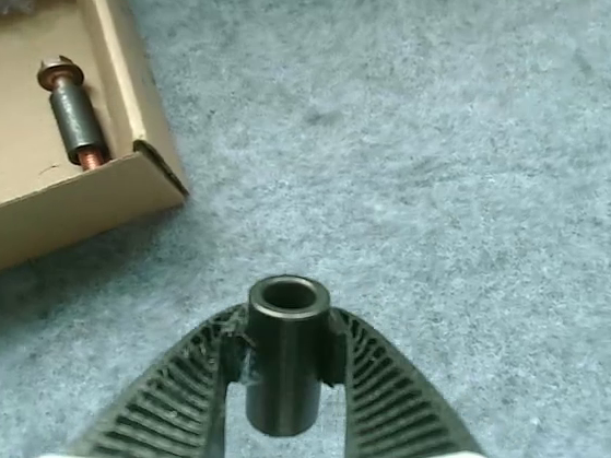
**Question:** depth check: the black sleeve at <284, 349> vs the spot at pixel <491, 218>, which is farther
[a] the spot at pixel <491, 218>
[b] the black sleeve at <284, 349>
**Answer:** a

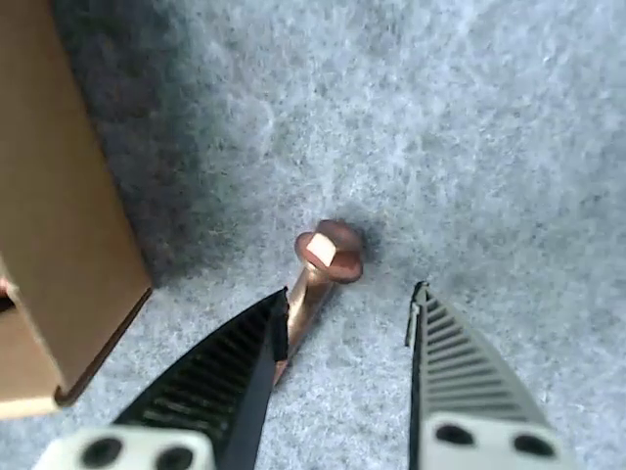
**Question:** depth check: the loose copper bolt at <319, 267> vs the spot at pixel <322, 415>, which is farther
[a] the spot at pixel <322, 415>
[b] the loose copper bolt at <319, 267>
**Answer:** a

